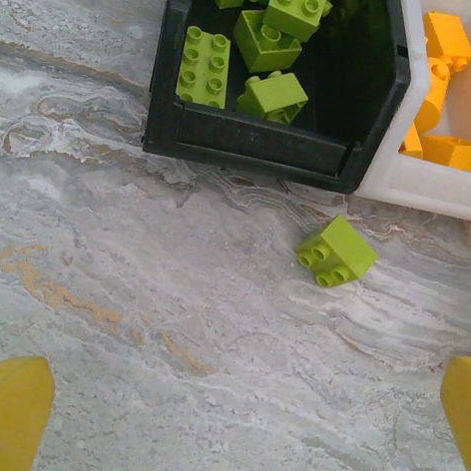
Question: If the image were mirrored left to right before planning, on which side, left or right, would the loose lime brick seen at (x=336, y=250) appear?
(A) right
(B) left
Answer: (B) left

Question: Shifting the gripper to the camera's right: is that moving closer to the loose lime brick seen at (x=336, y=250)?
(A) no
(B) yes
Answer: (B) yes

